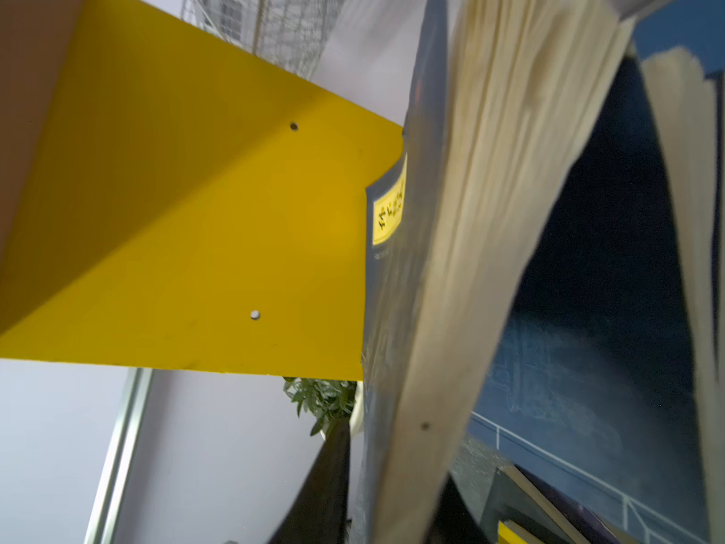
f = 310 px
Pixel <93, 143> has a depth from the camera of 177 millimeters.
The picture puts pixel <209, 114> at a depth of 201 millimeters.
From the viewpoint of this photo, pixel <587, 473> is 100 millimeters away.
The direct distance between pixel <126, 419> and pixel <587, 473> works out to 577 millimeters.
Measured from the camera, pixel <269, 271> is 213 millimeters away.
